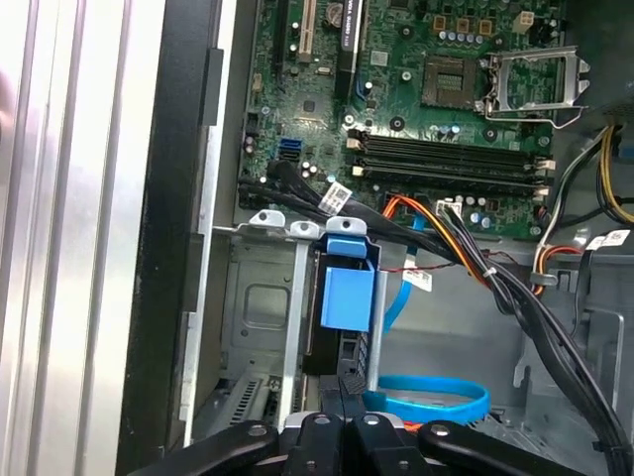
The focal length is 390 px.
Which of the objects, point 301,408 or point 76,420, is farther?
point 76,420

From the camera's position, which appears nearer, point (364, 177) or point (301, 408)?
point (301, 408)

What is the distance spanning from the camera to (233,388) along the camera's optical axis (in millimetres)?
307

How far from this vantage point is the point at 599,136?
0.30m

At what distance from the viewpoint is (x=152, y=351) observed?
0.15m

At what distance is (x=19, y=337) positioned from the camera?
32.9 cm

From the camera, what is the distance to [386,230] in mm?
248

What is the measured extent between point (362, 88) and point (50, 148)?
0.875 ft

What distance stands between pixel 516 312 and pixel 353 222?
145mm

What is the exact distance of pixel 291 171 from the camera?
0.850 ft

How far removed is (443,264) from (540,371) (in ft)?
0.32

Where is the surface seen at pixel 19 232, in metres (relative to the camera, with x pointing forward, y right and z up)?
(0.330, -0.251, 0.008)

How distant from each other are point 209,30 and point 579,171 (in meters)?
0.29

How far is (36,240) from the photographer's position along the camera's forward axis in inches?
12.98

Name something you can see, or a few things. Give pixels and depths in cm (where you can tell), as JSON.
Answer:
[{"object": "drive cage", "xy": [263, 297], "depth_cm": 32.5}, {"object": "disk", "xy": [347, 297], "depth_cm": 17.0}, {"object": "blue cable", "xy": [431, 397]}]

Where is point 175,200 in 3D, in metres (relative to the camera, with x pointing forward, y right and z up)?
(0.154, -0.054, 0.016)

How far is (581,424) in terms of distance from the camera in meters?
0.26

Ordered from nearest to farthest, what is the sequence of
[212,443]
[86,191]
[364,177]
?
[212,443]
[364,177]
[86,191]
